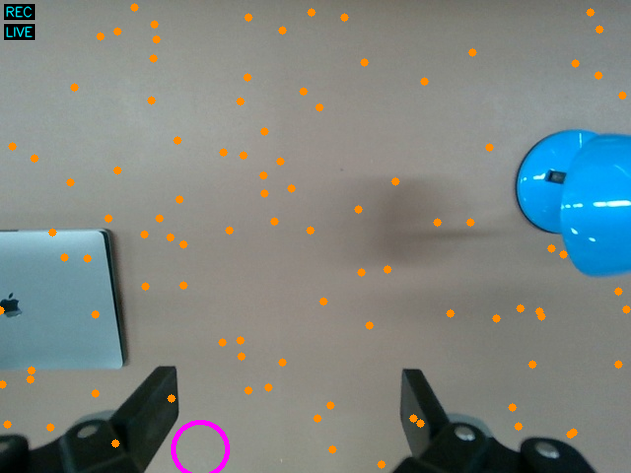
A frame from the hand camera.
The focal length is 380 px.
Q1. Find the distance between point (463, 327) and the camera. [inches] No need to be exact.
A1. 22 inches

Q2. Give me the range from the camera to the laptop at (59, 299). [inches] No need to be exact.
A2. 22 inches

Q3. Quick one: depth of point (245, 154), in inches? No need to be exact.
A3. 20 inches

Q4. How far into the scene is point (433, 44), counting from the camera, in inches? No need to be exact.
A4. 20 inches

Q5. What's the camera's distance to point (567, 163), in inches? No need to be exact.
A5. 20 inches

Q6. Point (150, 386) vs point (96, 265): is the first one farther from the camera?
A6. no

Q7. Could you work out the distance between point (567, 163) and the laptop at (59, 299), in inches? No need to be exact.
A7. 29 inches

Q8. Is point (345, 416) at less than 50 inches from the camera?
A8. yes

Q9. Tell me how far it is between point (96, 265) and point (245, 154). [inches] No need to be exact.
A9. 10 inches

